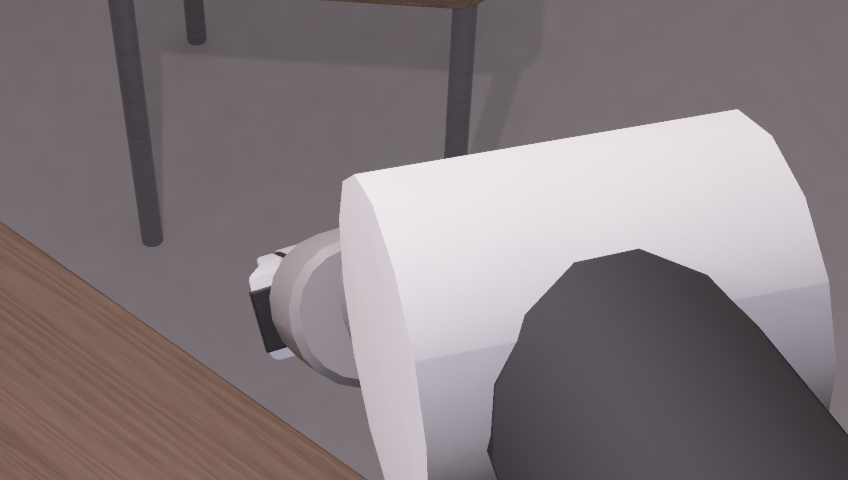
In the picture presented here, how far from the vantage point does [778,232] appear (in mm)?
356

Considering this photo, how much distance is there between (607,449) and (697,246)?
66mm

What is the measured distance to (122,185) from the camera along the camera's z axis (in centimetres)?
226.8

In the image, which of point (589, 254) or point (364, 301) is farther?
point (364, 301)

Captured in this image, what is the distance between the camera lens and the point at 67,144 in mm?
2315

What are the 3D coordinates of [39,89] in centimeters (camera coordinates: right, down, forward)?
(-53.0, -20.7, 238.2)

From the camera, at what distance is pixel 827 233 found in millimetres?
2249

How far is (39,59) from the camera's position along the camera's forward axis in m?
2.422

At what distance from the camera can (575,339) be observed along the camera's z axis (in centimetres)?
33.0

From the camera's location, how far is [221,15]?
8.182 ft

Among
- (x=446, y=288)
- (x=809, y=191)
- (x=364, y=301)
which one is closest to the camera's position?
(x=446, y=288)

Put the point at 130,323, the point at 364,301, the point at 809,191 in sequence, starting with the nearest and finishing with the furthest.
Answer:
the point at 364,301
the point at 130,323
the point at 809,191

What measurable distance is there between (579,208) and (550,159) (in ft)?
0.059

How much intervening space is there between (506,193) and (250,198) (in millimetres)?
1919

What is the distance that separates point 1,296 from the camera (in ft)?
3.321

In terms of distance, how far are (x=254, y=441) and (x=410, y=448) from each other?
1.968ft

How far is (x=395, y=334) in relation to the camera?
0.354 metres

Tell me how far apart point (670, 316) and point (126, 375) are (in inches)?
27.04

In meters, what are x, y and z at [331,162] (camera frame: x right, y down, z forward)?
(-0.123, -0.103, 2.307)

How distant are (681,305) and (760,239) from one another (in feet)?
0.112

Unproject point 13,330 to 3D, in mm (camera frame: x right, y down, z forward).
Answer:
(-236, 52, 996)

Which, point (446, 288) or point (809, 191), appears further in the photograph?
point (809, 191)

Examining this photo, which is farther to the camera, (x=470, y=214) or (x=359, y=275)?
(x=359, y=275)
